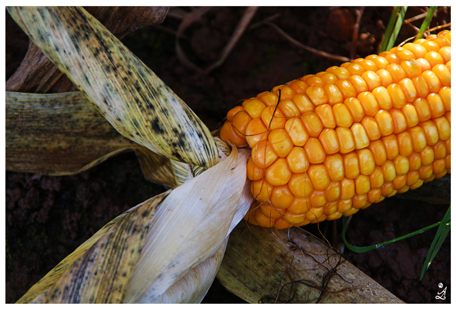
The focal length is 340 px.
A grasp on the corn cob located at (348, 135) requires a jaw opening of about five centimetres.
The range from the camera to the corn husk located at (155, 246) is twelve centimetres.
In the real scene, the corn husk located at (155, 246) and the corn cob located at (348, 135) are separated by eight centimetres, point to point.
